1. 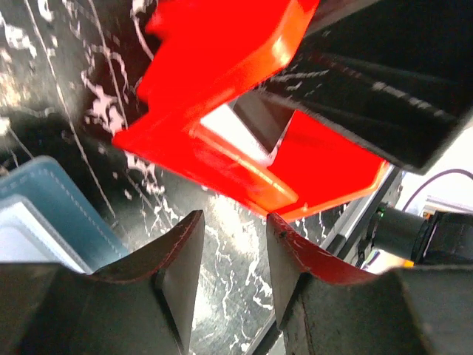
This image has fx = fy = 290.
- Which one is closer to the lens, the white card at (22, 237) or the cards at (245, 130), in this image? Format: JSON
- {"result": "white card"}
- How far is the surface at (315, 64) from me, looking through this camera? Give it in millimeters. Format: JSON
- {"result_mm": 100}
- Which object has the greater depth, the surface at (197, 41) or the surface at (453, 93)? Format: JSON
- {"result": "surface at (197, 41)"}
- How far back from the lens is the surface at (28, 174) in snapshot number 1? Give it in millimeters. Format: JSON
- {"result_mm": 94}
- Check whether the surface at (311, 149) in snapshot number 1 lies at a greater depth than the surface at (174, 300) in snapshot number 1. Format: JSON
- {"result": true}
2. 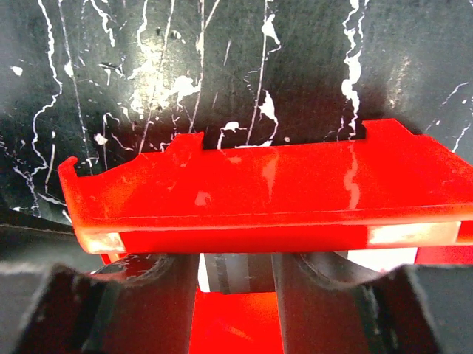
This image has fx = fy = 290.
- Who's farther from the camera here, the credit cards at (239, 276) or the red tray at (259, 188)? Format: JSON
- {"result": "credit cards"}
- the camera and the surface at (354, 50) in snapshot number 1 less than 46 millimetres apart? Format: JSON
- {"result": false}
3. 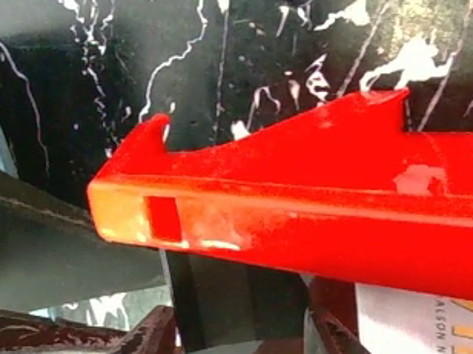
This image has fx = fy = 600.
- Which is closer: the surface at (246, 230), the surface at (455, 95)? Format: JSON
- {"result": "surface at (246, 230)"}
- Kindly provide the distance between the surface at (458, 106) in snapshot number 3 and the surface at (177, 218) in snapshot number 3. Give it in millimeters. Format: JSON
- {"result_mm": 77}
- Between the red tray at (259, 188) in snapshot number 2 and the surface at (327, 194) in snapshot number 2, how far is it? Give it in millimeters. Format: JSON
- {"result_mm": 23}
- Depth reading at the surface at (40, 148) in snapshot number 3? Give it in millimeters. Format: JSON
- {"result_mm": 241}
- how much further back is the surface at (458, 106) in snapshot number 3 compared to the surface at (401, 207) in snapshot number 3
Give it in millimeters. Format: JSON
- {"result_mm": 61}
